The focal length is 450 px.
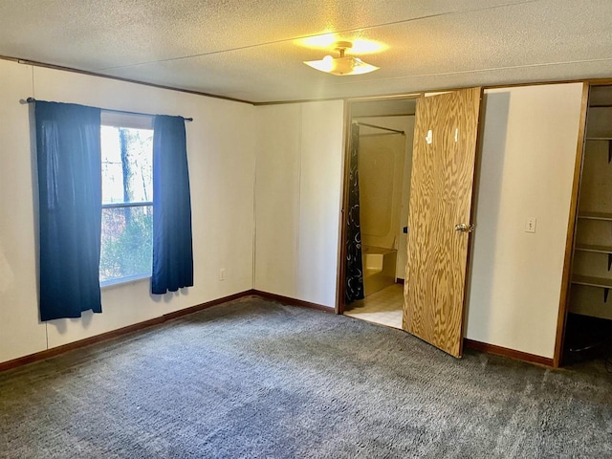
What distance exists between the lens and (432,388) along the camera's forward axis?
3094 mm

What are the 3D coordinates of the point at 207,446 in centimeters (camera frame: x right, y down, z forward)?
(-52, 114, 240)

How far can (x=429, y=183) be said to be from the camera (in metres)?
3.79

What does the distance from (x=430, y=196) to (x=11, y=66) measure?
319 cm

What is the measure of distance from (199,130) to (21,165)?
1635mm

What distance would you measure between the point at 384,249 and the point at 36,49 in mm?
4358

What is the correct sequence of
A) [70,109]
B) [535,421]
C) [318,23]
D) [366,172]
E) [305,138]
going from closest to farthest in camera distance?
[318,23], [535,421], [70,109], [305,138], [366,172]

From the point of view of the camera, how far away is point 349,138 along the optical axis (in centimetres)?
444

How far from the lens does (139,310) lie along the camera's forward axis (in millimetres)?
3992

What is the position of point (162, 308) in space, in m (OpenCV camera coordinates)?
(-1.33, 0.73, 4.21)

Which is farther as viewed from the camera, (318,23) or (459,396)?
(459,396)

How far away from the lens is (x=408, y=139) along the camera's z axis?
566 cm

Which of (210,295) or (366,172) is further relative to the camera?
(366,172)

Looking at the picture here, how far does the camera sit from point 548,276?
11.3ft

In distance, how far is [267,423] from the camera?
262 centimetres

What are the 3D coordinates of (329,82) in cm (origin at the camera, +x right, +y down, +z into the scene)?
(18, -115, 357)

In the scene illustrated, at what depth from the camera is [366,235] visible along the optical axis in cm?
605

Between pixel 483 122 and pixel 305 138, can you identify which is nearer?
pixel 483 122

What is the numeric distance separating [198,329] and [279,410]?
5.03 ft

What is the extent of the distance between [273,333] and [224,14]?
2764mm

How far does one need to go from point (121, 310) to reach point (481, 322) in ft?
9.92

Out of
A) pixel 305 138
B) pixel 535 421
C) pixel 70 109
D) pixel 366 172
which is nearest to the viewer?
pixel 535 421

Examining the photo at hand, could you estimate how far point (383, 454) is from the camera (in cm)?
236
